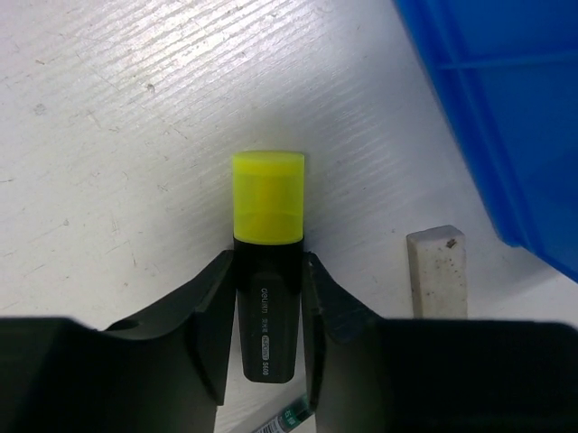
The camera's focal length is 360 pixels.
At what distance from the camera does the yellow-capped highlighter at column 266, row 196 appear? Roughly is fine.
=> Around 124 mm.
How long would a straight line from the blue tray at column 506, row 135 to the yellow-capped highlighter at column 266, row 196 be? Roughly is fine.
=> Around 80 mm.
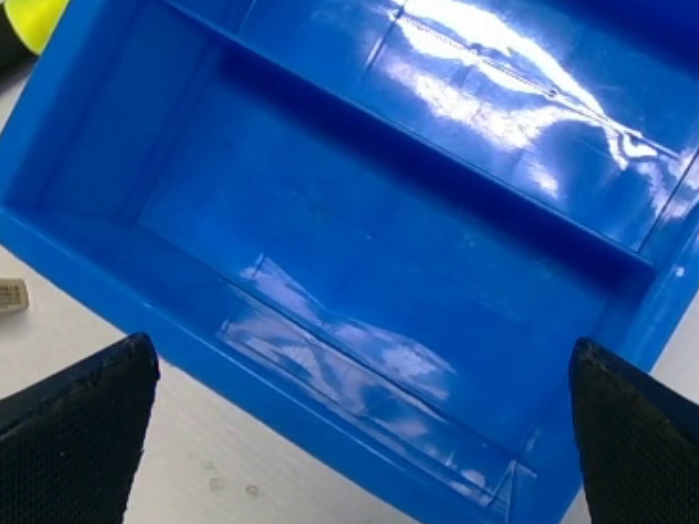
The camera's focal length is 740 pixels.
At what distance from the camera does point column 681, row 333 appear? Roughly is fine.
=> Around 259 mm.
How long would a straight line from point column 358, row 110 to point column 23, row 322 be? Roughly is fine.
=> Around 175 mm.
